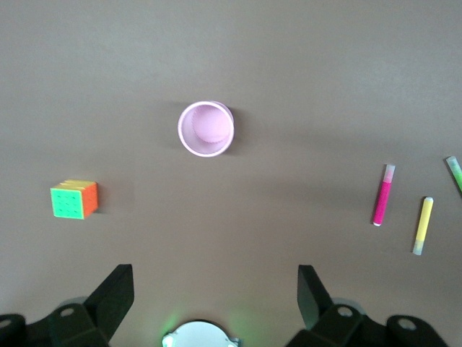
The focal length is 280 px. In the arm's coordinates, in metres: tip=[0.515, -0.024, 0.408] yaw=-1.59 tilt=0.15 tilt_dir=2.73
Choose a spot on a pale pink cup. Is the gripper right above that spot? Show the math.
Pale pink cup: at (205, 128)
Spot straight below the gripper: (239, 161)
Gap right in the picture ≈ -0.064 m
Gap up in the picture ≈ 0.068 m
Picture right, in the arm's axes = (cos(yaw), sin(yaw)) = (cos(-1.59), sin(-1.59)) = (-0.019, -1.000)
Picture up, in the arm's axes = (-sin(yaw), cos(yaw)) = (1.000, -0.019)
Move = gap right × picture right + gap up × picture up = -0.064 × (-0.019, -1.000) + 0.068 × (1.000, -0.019) = (0.069, 0.063) m
Target = tip + move = (0.515, -0.024) + (0.069, 0.063) = (0.584, 0.039) m
Distance to move = √(0.069² + 0.063²) = 0.093 m
Lined up (within 0.02 m)? 0.093 ≥ 0.02, so no
